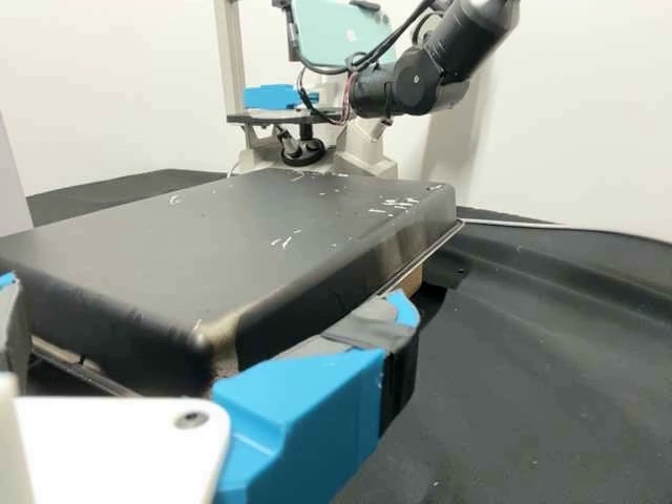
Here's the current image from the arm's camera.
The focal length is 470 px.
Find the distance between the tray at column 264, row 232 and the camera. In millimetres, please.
353 mm.
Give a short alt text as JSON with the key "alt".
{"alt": "A blue robot gripper beside an upside-down dark tray on a black cloth, with a black robot arm in the background"}
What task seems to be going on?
A robot seems to be handling or reaching around an upturned dark pan.
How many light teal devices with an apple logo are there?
There is one.
